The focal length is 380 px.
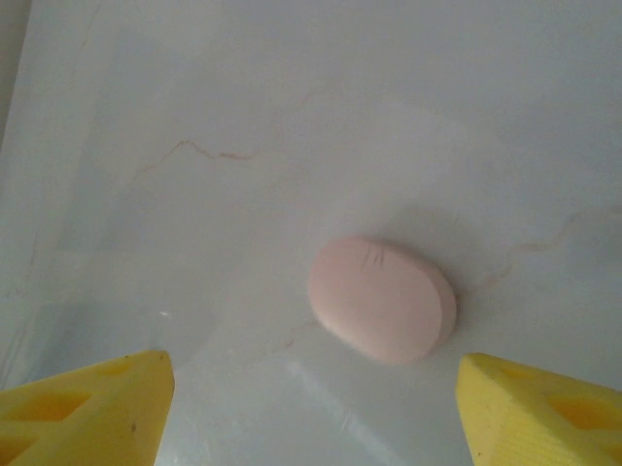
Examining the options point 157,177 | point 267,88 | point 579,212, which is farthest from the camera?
point 157,177

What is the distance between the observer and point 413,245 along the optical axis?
159mm

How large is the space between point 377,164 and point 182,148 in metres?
0.152

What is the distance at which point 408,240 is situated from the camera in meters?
0.161

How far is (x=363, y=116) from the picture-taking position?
0.177m

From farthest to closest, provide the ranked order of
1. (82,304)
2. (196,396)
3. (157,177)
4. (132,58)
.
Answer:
(82,304) > (132,58) > (157,177) > (196,396)

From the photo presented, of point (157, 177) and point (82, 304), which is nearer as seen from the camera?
point (157, 177)

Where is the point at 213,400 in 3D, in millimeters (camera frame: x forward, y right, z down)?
(230, -58, 101)

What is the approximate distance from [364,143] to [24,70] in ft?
1.704

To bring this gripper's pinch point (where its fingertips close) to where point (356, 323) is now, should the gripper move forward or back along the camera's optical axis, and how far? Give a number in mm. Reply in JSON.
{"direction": "forward", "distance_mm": 53}

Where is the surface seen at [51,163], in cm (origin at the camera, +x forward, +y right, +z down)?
(40.9, -27.8, -7.5)

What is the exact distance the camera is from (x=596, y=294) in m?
0.121

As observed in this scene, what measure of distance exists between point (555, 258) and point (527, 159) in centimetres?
3.6

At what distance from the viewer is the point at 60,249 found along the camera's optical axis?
0.381m

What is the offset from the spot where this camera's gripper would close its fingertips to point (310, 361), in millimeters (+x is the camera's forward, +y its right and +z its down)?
(94, -1, 30)

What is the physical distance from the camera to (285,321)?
199 mm

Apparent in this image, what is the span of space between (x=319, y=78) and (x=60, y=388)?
0.172 metres

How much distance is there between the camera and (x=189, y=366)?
0.246m

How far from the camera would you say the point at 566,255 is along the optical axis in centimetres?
12.7

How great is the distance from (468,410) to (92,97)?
397 millimetres

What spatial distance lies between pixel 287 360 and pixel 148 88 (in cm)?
23.3

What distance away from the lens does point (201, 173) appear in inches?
9.79

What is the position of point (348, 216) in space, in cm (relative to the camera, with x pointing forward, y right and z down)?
(17.9, 1.8, -0.8)

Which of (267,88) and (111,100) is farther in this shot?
(111,100)

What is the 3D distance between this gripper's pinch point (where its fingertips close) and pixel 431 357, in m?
0.077

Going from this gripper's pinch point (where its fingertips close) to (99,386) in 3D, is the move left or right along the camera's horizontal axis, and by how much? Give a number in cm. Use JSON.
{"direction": "left", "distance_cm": 4.1}

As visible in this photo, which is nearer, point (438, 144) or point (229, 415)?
point (438, 144)
